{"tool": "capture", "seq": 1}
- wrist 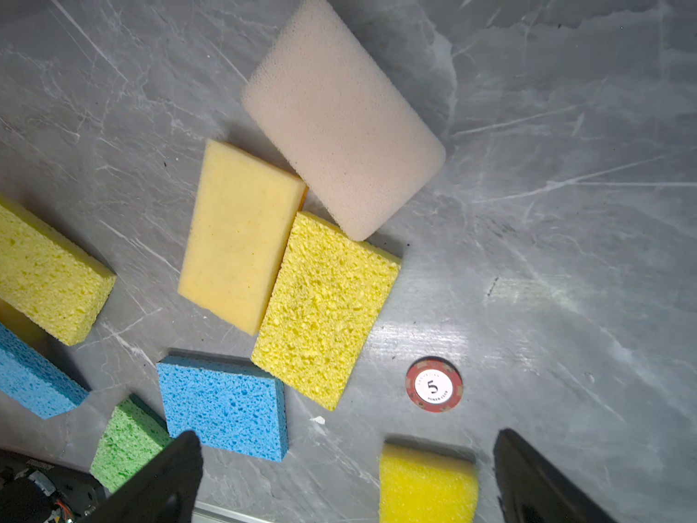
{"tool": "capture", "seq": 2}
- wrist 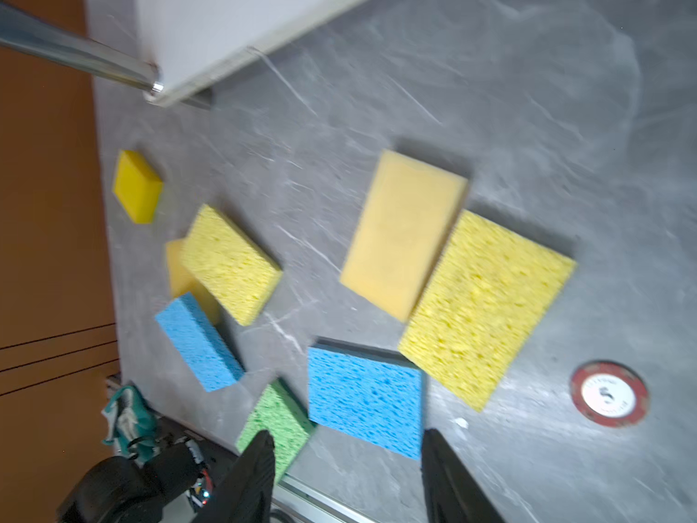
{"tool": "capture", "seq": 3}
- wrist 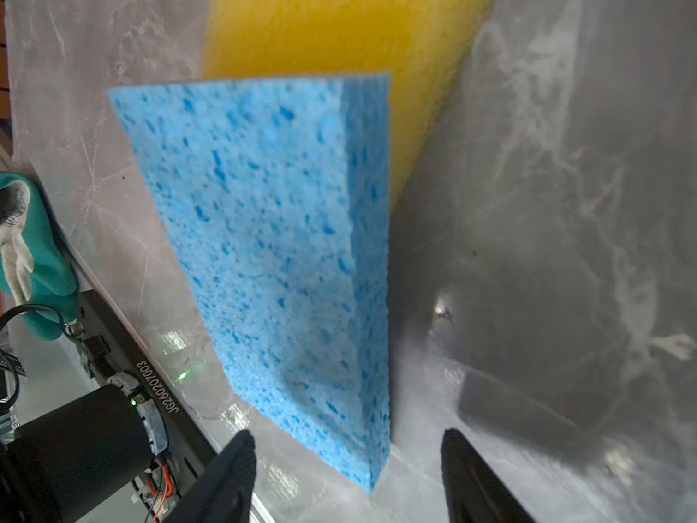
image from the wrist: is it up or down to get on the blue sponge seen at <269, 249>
Shift up, then it points at the blue sponge seen at <269, 249>.
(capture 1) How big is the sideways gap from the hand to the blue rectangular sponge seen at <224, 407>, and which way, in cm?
Best guess: 10.4 cm to the left.
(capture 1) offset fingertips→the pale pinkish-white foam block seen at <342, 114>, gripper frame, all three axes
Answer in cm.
0.0 cm to the left, 8.1 cm up and 13.3 cm forward in the hand's frame.
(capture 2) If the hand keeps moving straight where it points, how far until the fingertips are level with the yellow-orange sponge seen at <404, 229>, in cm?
17.0 cm more.
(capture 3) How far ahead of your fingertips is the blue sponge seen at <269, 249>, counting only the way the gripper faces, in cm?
Roughly 0.5 cm ahead of the tips.
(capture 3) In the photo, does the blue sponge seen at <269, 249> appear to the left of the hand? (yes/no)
Yes
